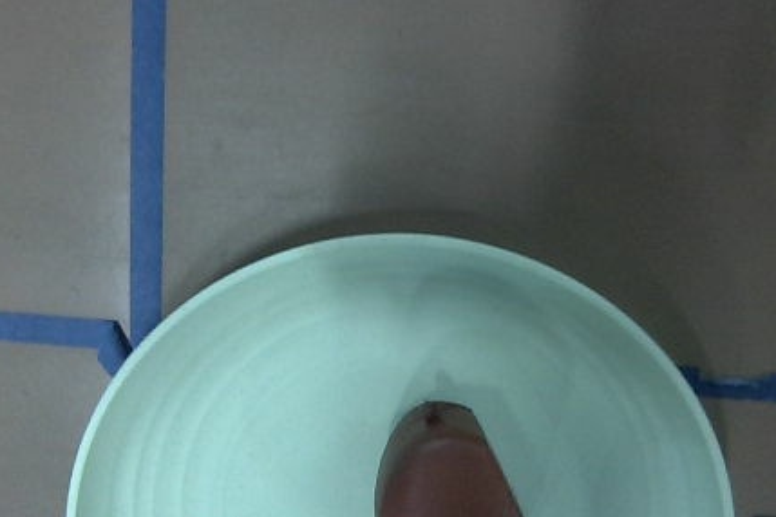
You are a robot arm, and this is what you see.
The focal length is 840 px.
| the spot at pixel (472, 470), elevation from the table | 4.1 centimeters |
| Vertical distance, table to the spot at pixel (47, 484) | 0.0 centimeters |
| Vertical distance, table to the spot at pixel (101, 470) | 2.3 centimeters |
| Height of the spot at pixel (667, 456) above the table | 1.5 centimeters |
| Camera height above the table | 25.6 centimeters |
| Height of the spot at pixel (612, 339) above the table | 2.2 centimeters |
